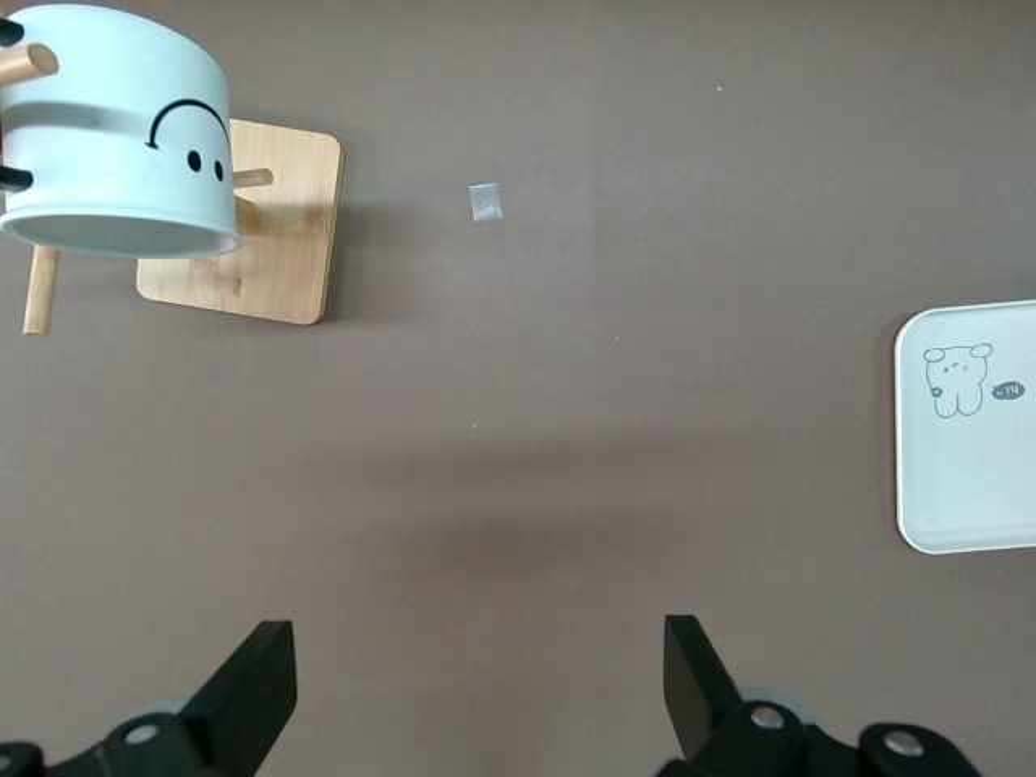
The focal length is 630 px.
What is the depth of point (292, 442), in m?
0.558
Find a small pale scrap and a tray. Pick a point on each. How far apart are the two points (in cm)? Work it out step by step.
Small pale scrap: at (488, 209), depth ≈ 53.2 cm
Tray: at (965, 360), depth ≈ 54.1 cm
Difference in the image plane ≈ 43.4 cm
Depth difference = 54.1 − 53.2 = 0.9 cm
Total distance = √(difference in the image plane² + depth difference²) = √(43.4² + 0.9²) = 43.4 cm
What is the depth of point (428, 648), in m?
0.580
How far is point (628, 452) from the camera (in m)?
0.555
